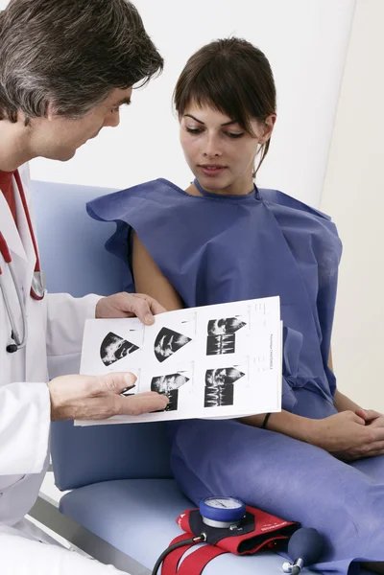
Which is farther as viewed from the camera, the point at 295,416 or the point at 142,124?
the point at 142,124

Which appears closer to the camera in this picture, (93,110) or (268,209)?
(93,110)

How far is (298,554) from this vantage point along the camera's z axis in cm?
124

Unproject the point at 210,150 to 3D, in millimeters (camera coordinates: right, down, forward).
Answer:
(40, -293, 1692)

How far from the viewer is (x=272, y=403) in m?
1.21

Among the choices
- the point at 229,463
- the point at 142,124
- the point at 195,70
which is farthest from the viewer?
the point at 142,124

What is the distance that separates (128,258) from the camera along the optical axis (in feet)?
5.74

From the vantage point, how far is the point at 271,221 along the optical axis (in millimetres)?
1848

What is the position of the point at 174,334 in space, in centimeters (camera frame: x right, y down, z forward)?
(-3, 8, 139)

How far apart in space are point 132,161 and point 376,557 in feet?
6.71

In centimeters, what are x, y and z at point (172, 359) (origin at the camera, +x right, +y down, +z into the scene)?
(-3, 12, 135)

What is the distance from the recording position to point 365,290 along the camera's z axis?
11.4 feet

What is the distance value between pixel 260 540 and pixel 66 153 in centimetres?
71

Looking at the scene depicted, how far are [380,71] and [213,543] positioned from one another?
2686 millimetres

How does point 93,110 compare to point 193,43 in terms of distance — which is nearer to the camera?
point 93,110

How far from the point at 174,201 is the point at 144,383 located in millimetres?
560

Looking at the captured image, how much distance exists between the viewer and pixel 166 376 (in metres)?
1.33

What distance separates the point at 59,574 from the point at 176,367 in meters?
0.42

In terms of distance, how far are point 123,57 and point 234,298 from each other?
0.63 meters

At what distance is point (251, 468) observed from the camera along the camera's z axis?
140cm

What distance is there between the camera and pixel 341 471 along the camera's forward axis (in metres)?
1.34

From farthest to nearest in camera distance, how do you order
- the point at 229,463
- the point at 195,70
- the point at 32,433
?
1. the point at 195,70
2. the point at 229,463
3. the point at 32,433

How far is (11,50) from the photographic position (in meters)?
1.15
